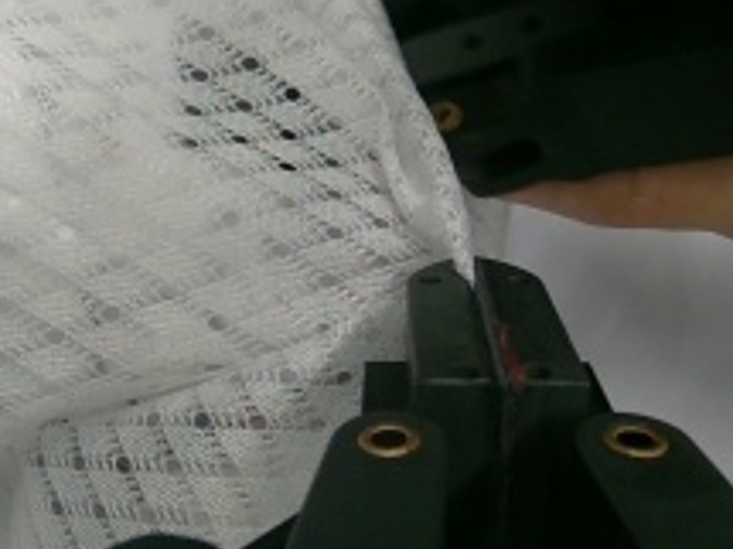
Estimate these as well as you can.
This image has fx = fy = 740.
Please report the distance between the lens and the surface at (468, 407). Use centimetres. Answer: 7.9cm
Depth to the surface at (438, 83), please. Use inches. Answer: 4.1in
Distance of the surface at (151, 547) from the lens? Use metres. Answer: 0.062m
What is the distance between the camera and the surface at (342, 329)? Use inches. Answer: 4.6in
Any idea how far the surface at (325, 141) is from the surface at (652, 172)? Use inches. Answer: 2.3in
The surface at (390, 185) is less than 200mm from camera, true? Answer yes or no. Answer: Yes
